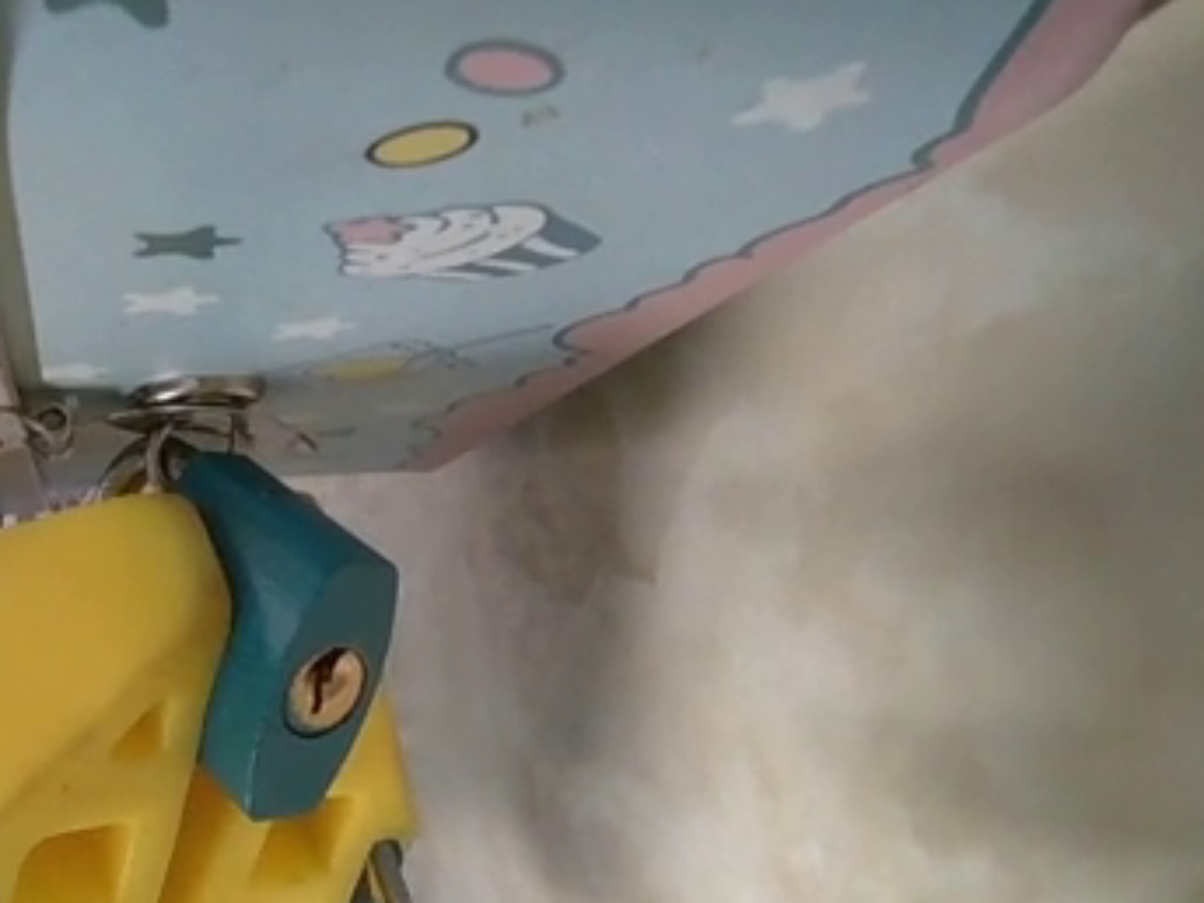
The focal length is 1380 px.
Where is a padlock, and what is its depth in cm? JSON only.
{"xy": [285, 631], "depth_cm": 11.3}
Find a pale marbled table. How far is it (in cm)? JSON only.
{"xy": [1097, 687], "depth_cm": 9.1}
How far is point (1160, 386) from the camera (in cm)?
8.3
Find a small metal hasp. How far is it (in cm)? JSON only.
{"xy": [169, 400], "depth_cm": 11.8}
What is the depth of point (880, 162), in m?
0.084
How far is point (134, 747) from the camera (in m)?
0.116
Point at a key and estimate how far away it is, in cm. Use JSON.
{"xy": [386, 887], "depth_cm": 14.8}
